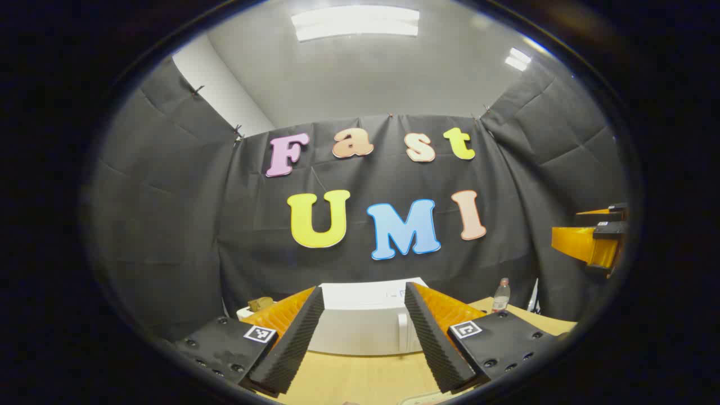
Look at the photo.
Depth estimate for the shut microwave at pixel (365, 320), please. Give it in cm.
41.9 centimetres

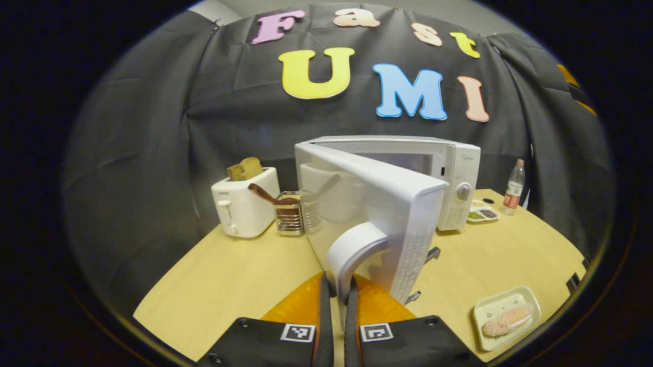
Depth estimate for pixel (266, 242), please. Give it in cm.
46.6 centimetres

